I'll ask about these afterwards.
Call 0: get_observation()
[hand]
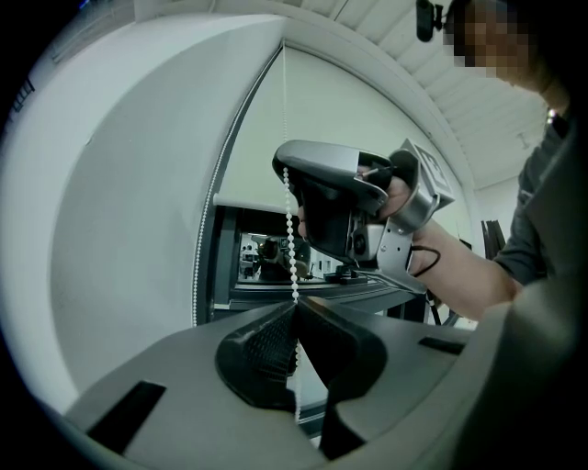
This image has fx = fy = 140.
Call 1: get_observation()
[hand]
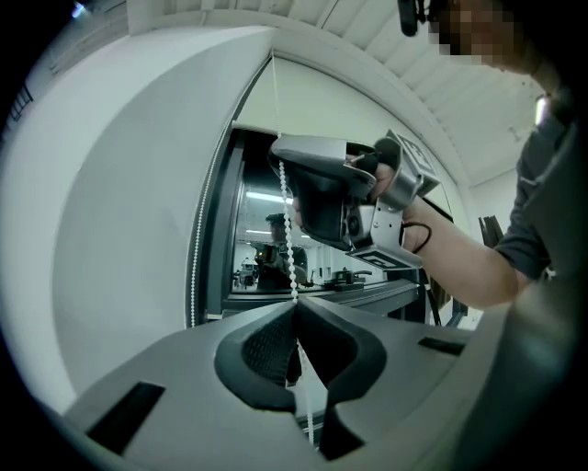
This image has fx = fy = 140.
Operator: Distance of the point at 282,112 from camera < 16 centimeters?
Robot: No
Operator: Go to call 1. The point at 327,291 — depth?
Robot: ~42.5 centimeters
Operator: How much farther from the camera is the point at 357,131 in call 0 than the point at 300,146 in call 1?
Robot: 28.3 centimeters
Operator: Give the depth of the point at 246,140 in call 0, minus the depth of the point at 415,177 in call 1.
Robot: 17.7 centimeters
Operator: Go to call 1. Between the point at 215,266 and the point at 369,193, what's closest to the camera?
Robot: The point at 369,193
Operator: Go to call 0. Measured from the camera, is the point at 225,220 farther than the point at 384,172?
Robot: Yes
